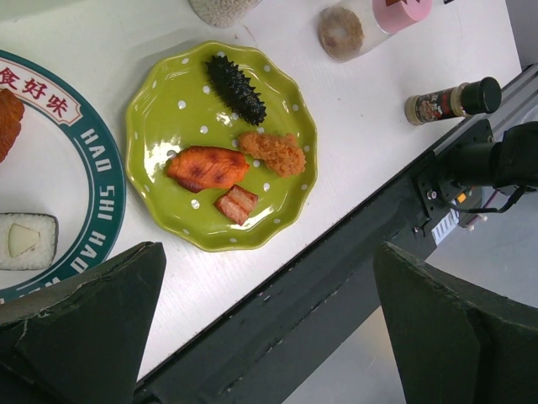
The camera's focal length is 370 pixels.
[request] If this image were mirrored left-to-right, would the black-capped spice bottle at column 472, row 98 then be to the right or left of the sushi roll?
[reply] Left.
[request] When the gripper slides sideways to push the sushi roll, which side of the gripper trails, left or right, from the camera's view?
[reply] Right.
[request] If I draw an arrow from the black-capped spice bottle at column 472, row 98 to the gripper, does it point right or left?
[reply] Left.
[request] A curtain is raised over the photo from its bottom edge. Which of the sushi roll or the black-capped spice bottle at column 472, row 98 gets covered first?
[reply] The sushi roll.
[request] Of the statements the black-capped spice bottle at column 472, row 98 is nearer or the sushi roll is nearer, regarding closeness to the lens, which one is an error?
[reply] The black-capped spice bottle is nearer.
